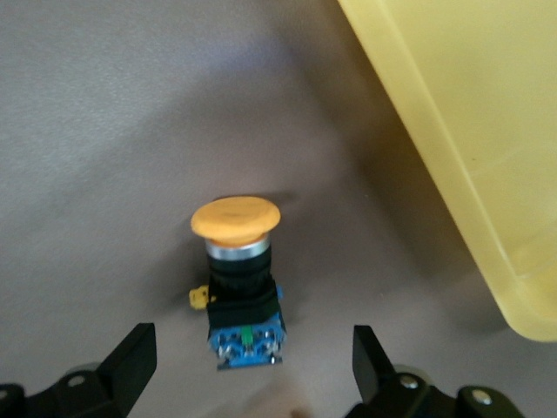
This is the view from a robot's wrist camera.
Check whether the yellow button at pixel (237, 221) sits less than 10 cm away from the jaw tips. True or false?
true
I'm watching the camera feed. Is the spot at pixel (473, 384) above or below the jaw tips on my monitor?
below
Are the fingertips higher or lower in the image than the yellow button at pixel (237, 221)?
lower
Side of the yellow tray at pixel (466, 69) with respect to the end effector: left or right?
right
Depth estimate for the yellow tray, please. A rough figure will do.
16 cm
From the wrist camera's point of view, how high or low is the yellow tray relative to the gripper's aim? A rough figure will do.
up 13 cm
